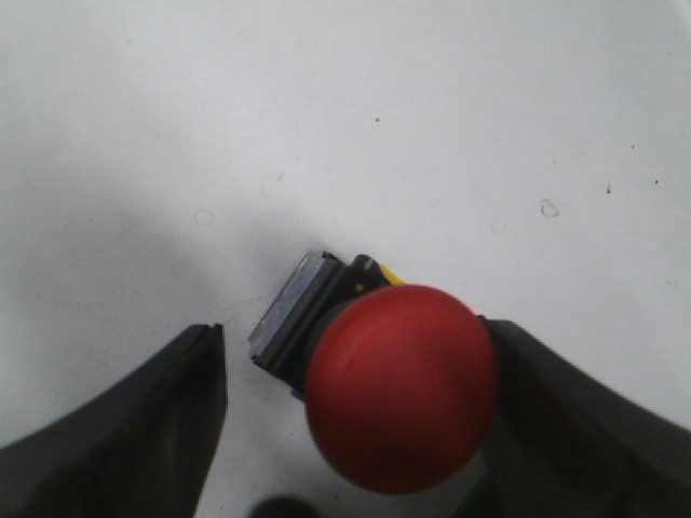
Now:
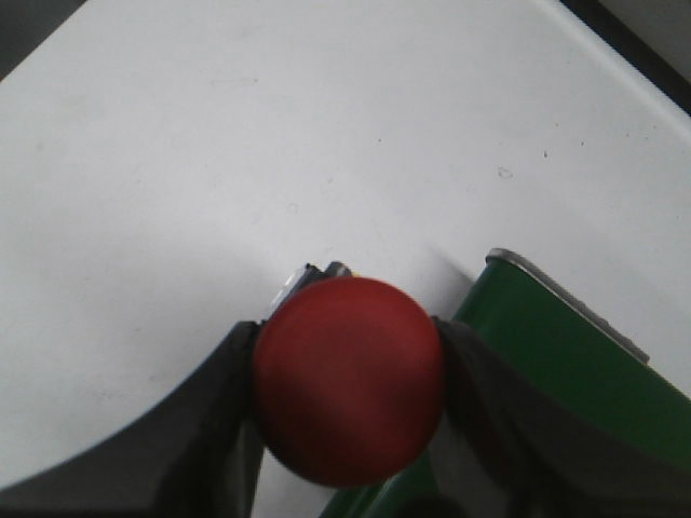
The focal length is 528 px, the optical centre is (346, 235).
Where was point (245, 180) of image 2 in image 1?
[125, 148]
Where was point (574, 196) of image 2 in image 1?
[630, 257]
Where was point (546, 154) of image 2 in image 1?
[610, 190]
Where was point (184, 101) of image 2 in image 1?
out of view
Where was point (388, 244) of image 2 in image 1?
hidden
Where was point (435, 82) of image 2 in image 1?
[485, 38]
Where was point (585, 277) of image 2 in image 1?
[616, 373]
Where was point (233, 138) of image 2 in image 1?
[113, 61]
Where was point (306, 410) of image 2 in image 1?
moved
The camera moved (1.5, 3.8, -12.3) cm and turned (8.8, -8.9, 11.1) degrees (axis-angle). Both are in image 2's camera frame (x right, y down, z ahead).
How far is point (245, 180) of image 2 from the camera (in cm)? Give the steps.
Same point in image 1: (125, 148)
Lens distortion: small
With the camera's turn undone = (125, 148) rotated by (-8.8, 8.9, -11.1) degrees = (213, 266)
Shift in y = 266 − 180 = 86 px
Pixels from centre = 266 − 235 = 31 px
Depth = (focal length × move down − pixels from centre × move ahead) ÷ shift = (528 × 3.8 − 31 × (-12.3)) ÷ 86 = (2006.4 − (-381.3)) ÷ 86 = 2387.7 ÷ 86 = 27.8 cm
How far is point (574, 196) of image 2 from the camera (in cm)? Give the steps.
Same point in image 1: (630, 257)
Lens distortion: small
With the camera's turn undone = (630, 257) rotated by (-8.8, 8.9, -11.1) degrees = (757, 275)
Shift in x = 757 − 574 = 183 px
Pixels from centre = 757 − 346 = 411 px
Depth = (focal length × move right − pixels from centre × move ahead) ÷ shift = (528 × 1.5 − 411 × (-12.3)) ÷ 183 = (792 − (-5055.3)) ÷ 183 = 5847.3 ÷ 183 = 32.0 cm
